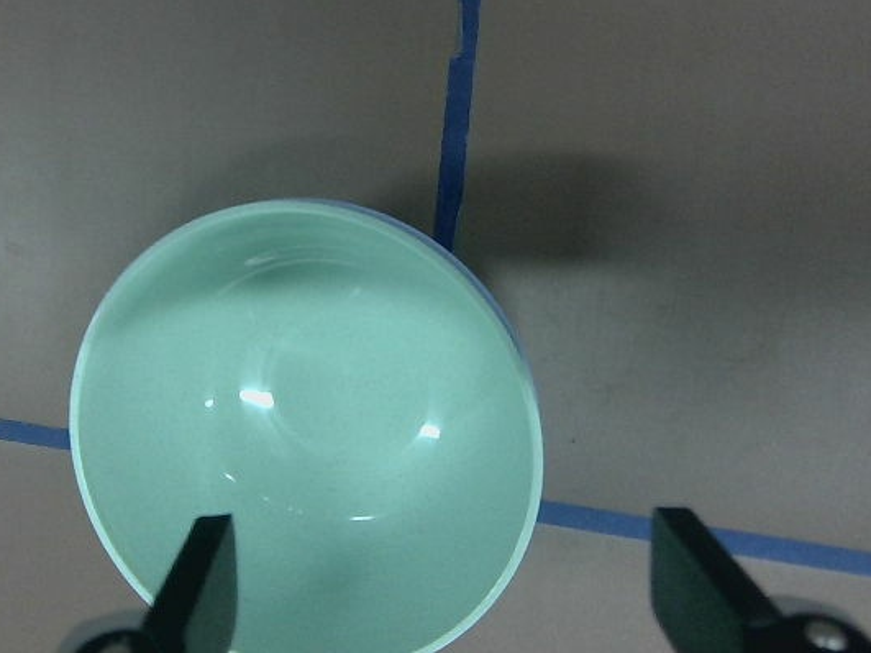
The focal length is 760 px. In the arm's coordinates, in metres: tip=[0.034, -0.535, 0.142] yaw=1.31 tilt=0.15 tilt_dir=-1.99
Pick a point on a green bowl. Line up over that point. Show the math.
Green bowl: at (297, 369)
Where the gripper would land: (467, 386)
Error right in the picture ~ -0.069 m
Error up in the picture ~ 0.002 m
Picture right, in the arm's axes = (cos(yaw), sin(yaw)) = (cos(1.31), sin(1.31)) = (0.258, 0.966)
Picture up, in the arm's axes = (-sin(yaw), cos(yaw)) = (-0.966, 0.258)
Move = error right * picture right + error up * picture up = -0.069 * (0.258, 0.966) + 0.002 * (-0.966, 0.258) = (-0.020, -0.066) m
Target = tip + move = (0.034, -0.535) + (-0.020, -0.066) = (0.014, -0.601) m
Length of the move = sqrt((-0.020)**2 + (-0.066)**2) = 0.069 m
Lined up before moving (within 0.02 m)? 0.069 >= 0.02, so no
